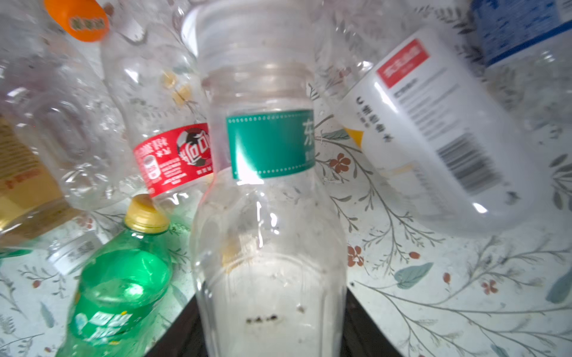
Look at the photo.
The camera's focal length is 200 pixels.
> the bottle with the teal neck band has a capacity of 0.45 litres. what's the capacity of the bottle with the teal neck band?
its capacity is 0.45 litres.
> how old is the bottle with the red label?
can't tell from the photo
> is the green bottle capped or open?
it's capped.
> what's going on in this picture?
a clear bottle with a teal band on its neck is close to the camera, with several other plastic bottles around it on a white surface with a leafy floral pattern.
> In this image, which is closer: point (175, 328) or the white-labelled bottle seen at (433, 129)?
Point (175, 328)
